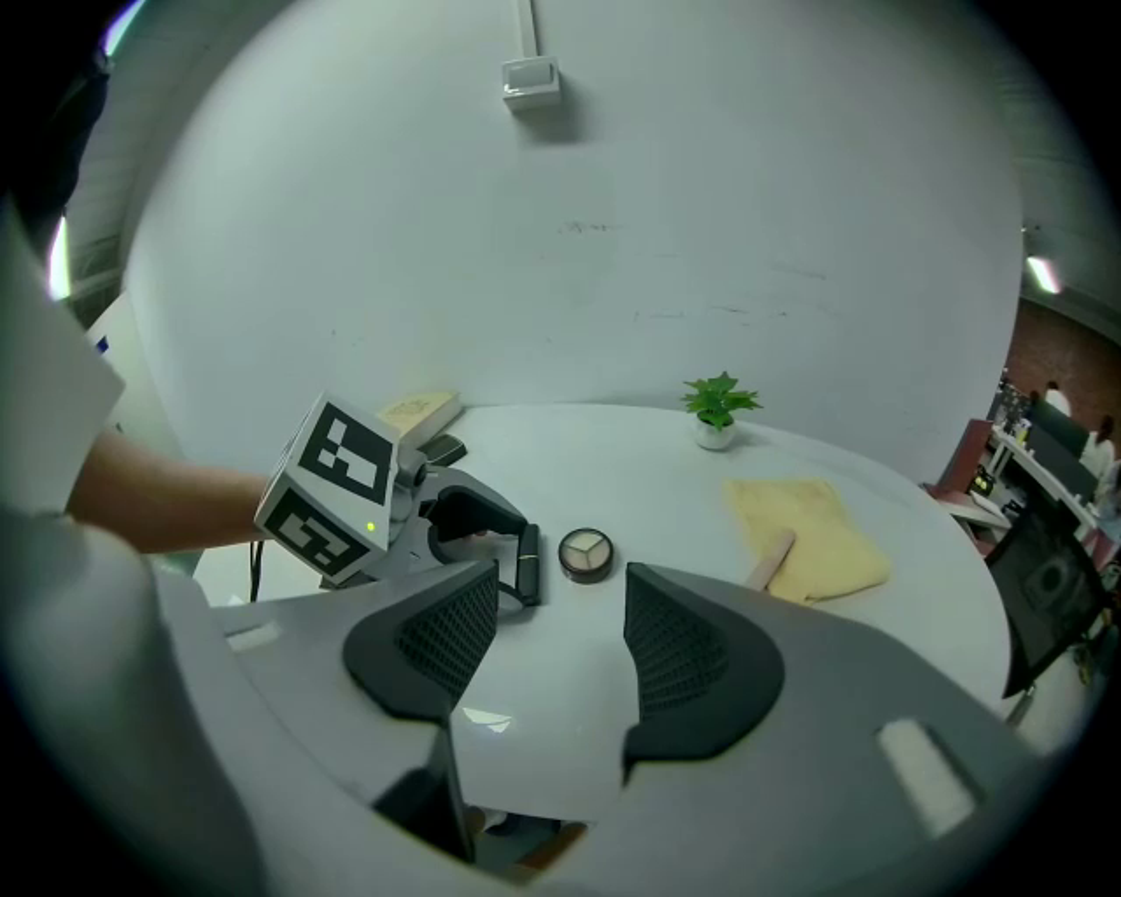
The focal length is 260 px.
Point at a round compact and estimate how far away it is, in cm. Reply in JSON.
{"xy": [585, 552], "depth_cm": 22.6}
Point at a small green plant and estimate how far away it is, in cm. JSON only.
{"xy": [713, 400], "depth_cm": 32.4}
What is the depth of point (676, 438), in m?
0.39
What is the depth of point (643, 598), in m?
0.08
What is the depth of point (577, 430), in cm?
43.6
